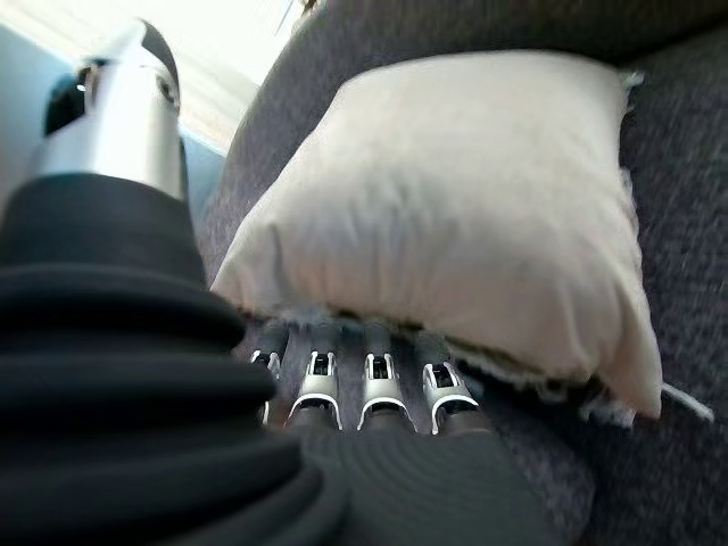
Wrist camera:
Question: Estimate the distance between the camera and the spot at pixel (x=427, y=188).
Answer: Around 12.5 inches.

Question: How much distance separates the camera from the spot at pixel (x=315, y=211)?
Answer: That's 13.5 inches.

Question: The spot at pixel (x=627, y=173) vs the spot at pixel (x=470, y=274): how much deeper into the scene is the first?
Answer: The spot at pixel (x=627, y=173) is farther by 2.7 inches.

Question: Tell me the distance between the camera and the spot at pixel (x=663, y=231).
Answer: Roughly 12.6 inches.

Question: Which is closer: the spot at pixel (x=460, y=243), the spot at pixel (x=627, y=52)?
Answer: The spot at pixel (x=460, y=243), by the look of it.

